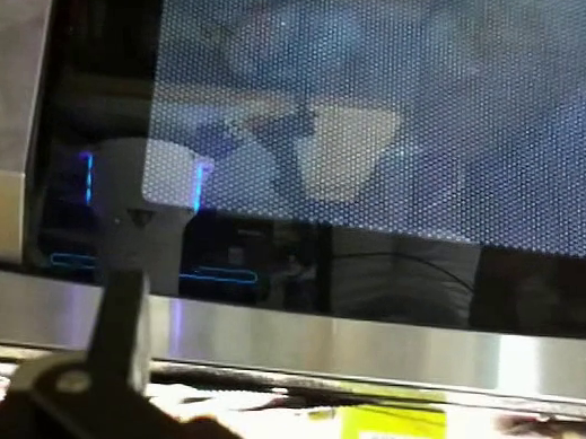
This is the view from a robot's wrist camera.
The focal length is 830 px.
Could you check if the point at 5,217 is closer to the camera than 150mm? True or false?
false

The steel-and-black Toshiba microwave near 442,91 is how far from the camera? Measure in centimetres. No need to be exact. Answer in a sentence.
The z-distance from the camera to the steel-and-black Toshiba microwave near 442,91 is 36cm.

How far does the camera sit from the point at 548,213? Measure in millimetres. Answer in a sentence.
Along the camera's viewing axis, the point at 548,213 is 351mm out.

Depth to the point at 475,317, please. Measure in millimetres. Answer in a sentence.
Seen from the camera, the point at 475,317 lies at a depth of 325mm.

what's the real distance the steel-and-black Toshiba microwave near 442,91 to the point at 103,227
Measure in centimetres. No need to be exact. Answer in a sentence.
The Euclidean distance from the steel-and-black Toshiba microwave near 442,91 to the point at 103,227 measures 16cm.

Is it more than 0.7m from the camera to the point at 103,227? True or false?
false

